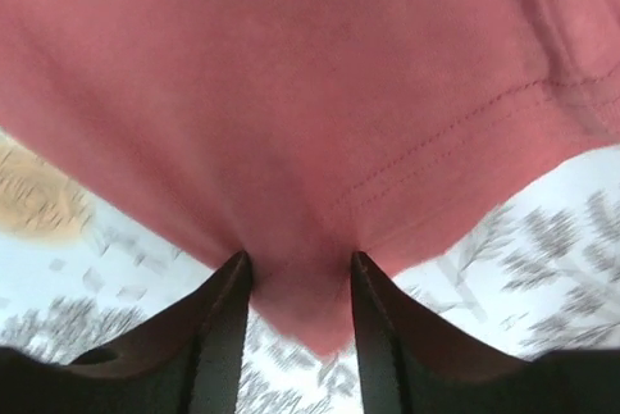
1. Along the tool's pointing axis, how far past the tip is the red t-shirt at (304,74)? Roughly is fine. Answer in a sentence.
The along-axis distance from the fingertips to the red t-shirt at (304,74) works out to 2 cm.
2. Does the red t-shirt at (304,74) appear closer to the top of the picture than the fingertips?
Yes.
